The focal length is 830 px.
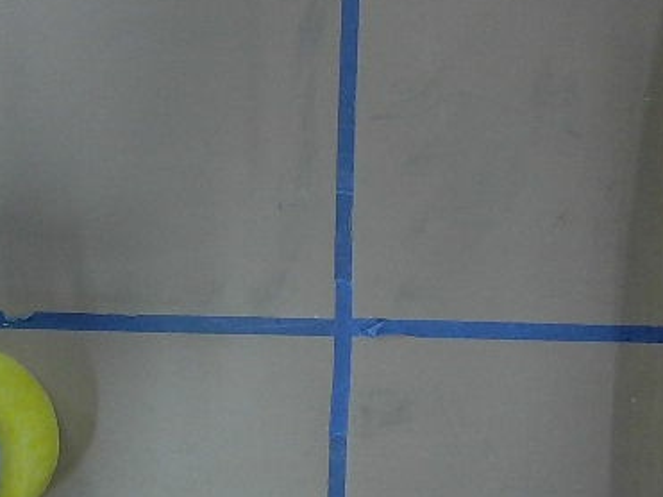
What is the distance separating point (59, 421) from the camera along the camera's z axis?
18.24 inches

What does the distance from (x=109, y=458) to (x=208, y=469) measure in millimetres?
56

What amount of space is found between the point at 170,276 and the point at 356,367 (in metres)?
0.116

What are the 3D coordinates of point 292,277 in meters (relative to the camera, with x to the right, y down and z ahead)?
(-0.022, 0.017, 0.467)

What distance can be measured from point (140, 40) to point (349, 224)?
15.5 cm

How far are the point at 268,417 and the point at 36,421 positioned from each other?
0.408 feet

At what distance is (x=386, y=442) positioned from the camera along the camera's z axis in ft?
1.534

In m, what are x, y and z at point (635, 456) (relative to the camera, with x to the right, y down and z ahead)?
(0.174, 0.120, 0.472)

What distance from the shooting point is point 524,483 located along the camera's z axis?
47.0 centimetres

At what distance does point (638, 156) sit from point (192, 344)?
0.275 meters

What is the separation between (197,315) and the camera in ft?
1.528

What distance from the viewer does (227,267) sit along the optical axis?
46.6cm

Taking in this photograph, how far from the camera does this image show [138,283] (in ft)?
1.526

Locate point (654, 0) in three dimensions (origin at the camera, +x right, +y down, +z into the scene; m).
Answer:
(0.184, -0.141, 0.477)

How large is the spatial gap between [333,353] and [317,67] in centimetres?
16.1

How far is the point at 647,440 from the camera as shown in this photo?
0.473 meters

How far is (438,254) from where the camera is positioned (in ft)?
1.544

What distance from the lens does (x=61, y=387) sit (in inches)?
18.25
